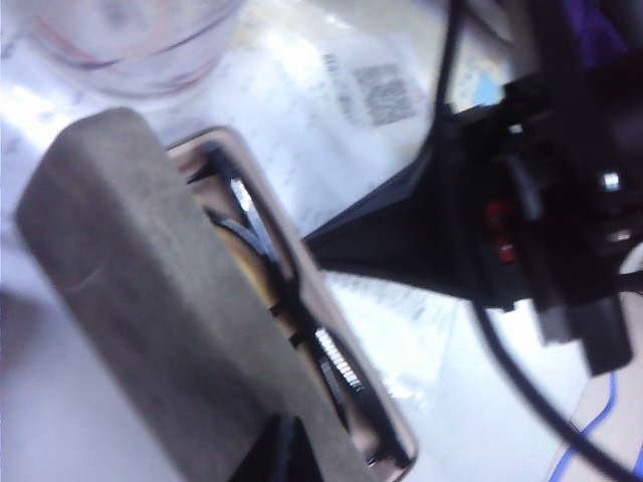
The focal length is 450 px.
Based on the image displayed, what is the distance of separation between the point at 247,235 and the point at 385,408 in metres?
0.086

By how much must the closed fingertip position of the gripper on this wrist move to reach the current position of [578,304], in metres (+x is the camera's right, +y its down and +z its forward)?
(0.060, -0.025, -0.001)

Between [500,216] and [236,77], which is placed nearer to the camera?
[500,216]

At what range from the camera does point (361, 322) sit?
0.654 ft

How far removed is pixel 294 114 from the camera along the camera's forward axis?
0.197 m

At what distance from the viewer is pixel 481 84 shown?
0.255 m

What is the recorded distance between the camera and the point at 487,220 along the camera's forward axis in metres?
0.131

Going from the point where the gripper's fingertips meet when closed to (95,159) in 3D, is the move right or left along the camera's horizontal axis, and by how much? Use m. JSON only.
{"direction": "left", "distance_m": 0.039}

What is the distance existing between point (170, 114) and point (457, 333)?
0.164m

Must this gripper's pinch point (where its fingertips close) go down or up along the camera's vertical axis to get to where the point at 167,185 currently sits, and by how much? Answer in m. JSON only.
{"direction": "up", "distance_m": 0.050}

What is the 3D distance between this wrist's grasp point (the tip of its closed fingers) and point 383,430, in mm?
94

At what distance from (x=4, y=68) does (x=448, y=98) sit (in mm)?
193

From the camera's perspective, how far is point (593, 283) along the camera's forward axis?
0.097 m

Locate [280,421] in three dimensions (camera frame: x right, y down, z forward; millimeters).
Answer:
(-10, 35, 90)

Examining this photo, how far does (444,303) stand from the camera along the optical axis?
0.734 ft

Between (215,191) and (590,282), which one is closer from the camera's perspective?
(590,282)

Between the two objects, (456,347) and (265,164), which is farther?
(456,347)

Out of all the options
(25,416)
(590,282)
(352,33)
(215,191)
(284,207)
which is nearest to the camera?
(590,282)

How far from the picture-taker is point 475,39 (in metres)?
0.257

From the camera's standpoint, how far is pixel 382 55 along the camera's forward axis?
0.732 ft

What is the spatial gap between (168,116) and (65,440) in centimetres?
11.3

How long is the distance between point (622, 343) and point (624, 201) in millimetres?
43

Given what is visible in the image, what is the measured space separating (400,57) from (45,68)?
0.506 ft

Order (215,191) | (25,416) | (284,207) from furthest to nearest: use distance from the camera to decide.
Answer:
(284,207), (215,191), (25,416)

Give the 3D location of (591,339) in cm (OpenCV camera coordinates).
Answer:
(5.3, 2.0, 9.3)

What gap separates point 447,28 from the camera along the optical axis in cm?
24.8

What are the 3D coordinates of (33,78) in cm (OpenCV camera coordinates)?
(-10.0, -5.5, 15.5)
